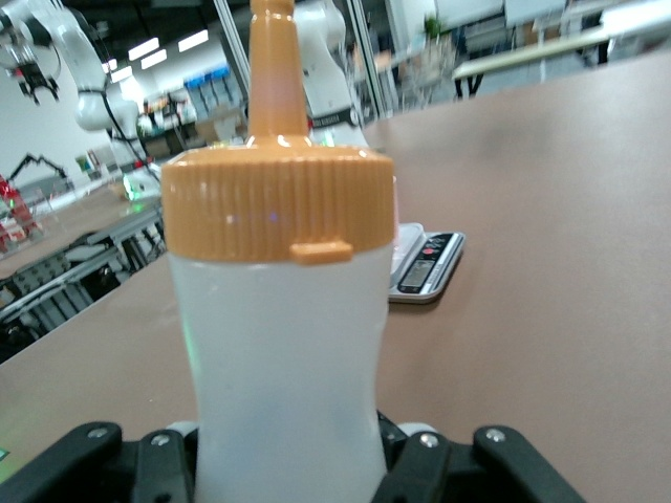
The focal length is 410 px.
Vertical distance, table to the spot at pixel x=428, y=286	2.1 cm
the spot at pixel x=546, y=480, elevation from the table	16.8 cm
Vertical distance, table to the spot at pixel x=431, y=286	2.0 cm
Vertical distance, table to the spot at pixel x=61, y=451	19.9 cm
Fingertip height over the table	14.3 cm
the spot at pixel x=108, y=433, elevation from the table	19.4 cm
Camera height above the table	25.9 cm
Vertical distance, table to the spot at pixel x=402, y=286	2.1 cm
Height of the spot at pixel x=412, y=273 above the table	2.1 cm
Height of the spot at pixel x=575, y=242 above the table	0.0 cm
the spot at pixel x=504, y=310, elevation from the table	0.0 cm
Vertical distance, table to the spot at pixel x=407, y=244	3.3 cm
